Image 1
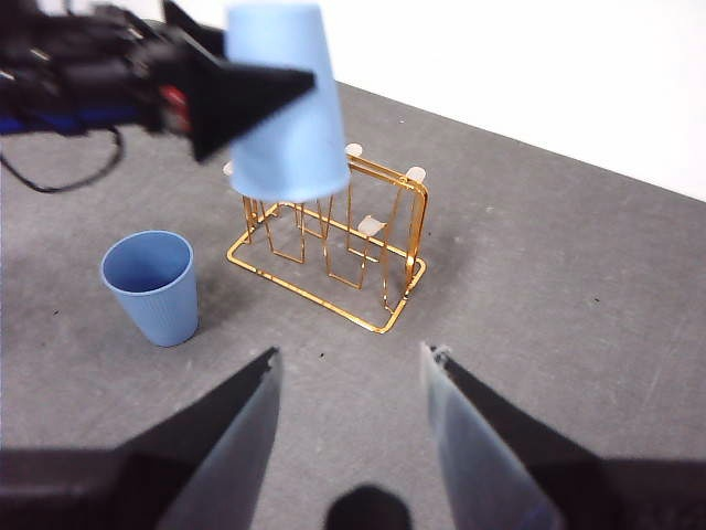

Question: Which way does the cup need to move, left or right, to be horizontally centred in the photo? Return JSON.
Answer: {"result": "right"}

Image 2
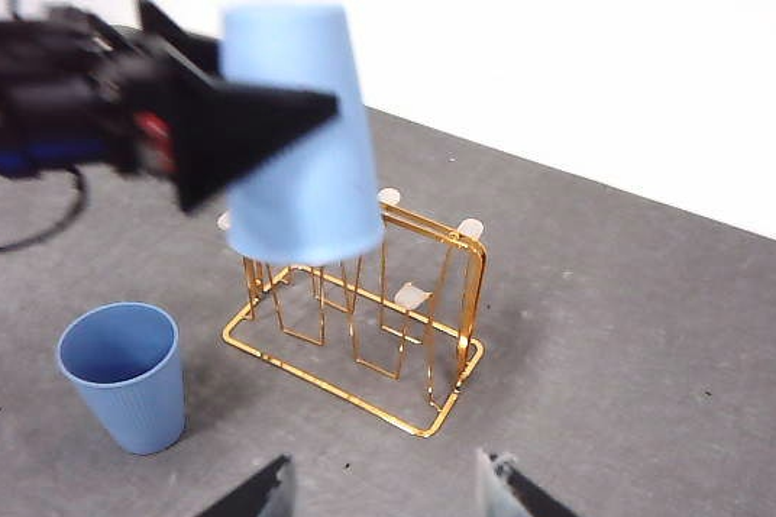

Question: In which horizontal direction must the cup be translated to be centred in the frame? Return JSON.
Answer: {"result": "right"}

